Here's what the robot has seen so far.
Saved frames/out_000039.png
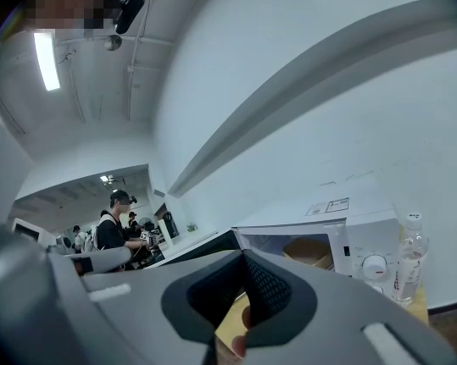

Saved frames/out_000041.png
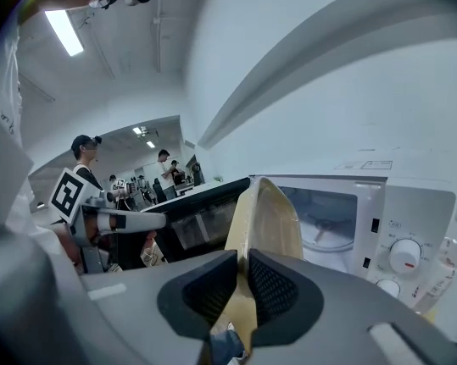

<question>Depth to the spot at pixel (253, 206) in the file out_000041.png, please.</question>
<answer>Approx. 136 millimeters.</answer>
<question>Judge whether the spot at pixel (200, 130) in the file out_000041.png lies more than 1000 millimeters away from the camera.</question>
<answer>Yes.</answer>
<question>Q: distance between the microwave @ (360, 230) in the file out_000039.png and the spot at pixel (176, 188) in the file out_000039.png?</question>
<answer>Approx. 2260 millimeters.</answer>
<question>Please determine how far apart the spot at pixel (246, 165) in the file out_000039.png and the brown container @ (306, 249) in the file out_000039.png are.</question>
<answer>Approx. 609 millimeters.</answer>
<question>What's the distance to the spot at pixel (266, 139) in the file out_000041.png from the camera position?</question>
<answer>Approx. 837 millimeters.</answer>
